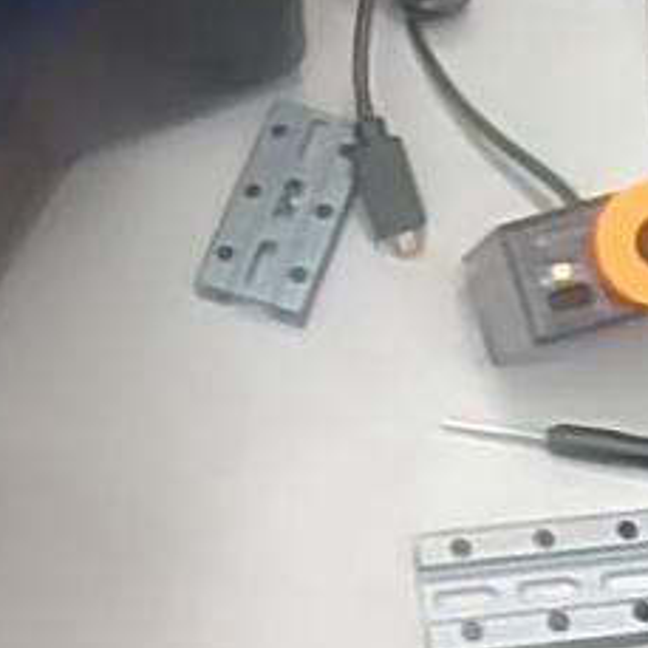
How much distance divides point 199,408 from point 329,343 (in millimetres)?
30

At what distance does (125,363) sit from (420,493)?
0.066 meters

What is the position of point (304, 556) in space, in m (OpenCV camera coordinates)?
(-0.004, 0.044, 0.315)

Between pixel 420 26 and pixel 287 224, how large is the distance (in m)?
0.063

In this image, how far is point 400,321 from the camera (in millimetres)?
339

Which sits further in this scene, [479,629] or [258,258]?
[258,258]

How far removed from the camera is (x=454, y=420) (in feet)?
1.074

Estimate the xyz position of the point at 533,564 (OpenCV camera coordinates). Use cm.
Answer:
(4.0, 4.5, 31.0)

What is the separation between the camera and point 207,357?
0.336 m

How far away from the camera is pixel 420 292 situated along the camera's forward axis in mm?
341

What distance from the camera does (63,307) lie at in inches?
13.35

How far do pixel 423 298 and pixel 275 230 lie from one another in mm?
34

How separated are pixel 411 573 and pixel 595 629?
3.7 centimetres

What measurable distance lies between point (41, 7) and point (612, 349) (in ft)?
0.453

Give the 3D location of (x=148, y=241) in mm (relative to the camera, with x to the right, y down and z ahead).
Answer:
(-37, -17, 344)

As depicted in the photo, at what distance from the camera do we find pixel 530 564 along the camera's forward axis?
310 millimetres

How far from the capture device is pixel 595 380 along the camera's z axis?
0.330 meters

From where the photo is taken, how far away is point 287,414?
0.331 metres

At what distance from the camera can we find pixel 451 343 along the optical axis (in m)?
0.336
